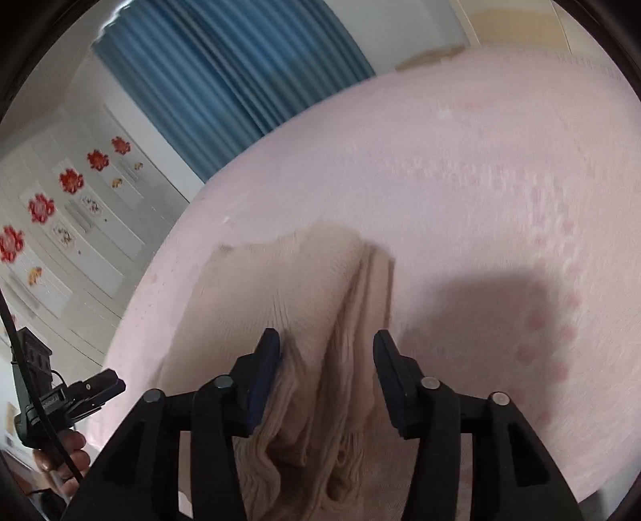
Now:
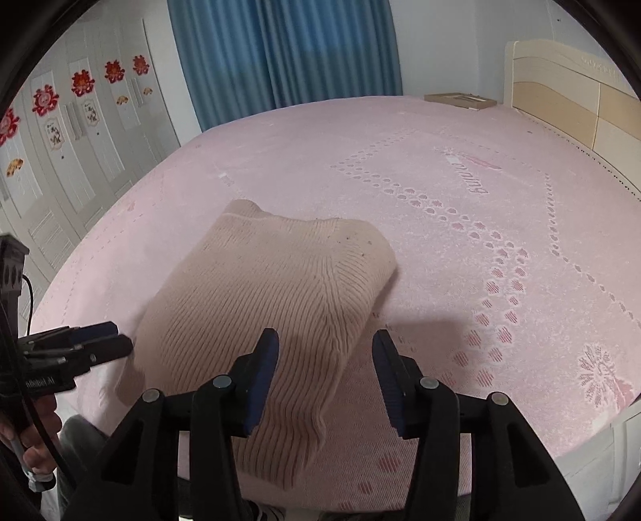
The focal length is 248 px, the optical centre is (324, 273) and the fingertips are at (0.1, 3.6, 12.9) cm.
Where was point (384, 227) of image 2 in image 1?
[395, 211]
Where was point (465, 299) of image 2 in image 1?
[513, 267]
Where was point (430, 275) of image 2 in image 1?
[463, 251]
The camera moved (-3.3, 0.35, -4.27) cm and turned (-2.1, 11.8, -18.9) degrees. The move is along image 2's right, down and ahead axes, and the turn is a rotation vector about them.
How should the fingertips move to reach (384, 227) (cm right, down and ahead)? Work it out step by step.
Same point in image 1: (395, 211)
Lens distortion: small
Corrected for the turn = (395, 211) rotated by (2.1, -11.8, 18.9) degrees = (360, 222)
Parallax in x = 360 - 384 = -24 px
Pixels from centre = 360 - 324 = 36 px
Depth = (focal length · move right - pixels from centre · move ahead) / parallax = (248 · (-3.3) - 36 · (-4.27)) / (-24) = (-818.4 - (-153.72)) / (-24) = -664.68 / (-24) = 27.7 cm
Right of the camera ≈ 6.9 cm
Down from the camera ≈ -5.4 cm
Offset = (right, down, depth) - fingertips = (6.9, -5.4, 27.7) - (0.1, 3.6, 12.9) = (6.8, -9.0, 14.8) cm
Would the fingertips close on that exact spot? no
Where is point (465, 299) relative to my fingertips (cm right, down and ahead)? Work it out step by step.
Same point in image 1: (513, 267)
Lens distortion: too large to triangulate
Estimated depth ≈ 19.2 cm
Right of the camera ≈ 12.4 cm
Down from the camera ≈ 2.3 cm
Offset = (right, down, depth) - fingertips = (12.4, 2.3, 19.2) - (0.1, 3.6, 12.9) = (12.3, -1.3, 6.3) cm
Would the fingertips close on that exact spot? no
